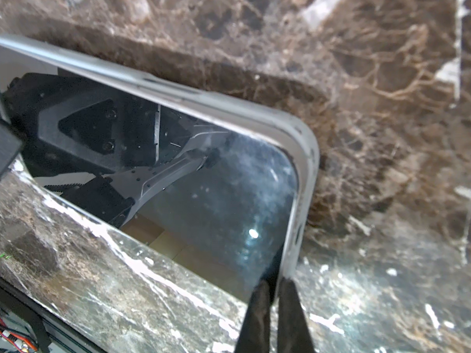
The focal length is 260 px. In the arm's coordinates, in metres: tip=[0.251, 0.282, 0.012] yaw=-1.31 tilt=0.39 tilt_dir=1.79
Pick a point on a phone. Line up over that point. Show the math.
Phone: pixel (117, 122)
Going straight down, the gripper lands at: (286, 260)
Error right in the image ≈ -0.060 m
Error up in the image ≈ 0.053 m
Image right, in the arm's axes = (cos(yaw), sin(yaw)) = (cos(-1.31), sin(-1.31)) = (0.258, -0.966)
Image up, in the arm's axes = (-sin(yaw), cos(yaw)) = (0.966, 0.258)
Move = error right × image right + error up × image up = -0.060 × (0.258, -0.966) + 0.053 × (0.966, 0.258) = (0.036, 0.072) m
Target = tip + move = (0.251, 0.282) + (0.036, 0.072) = (0.287, 0.354) m
Distance to move = √(0.036² + 0.072²) = 0.080 m
Already lined up (within 0.02 m)? 0.080 ≥ 0.02, so no
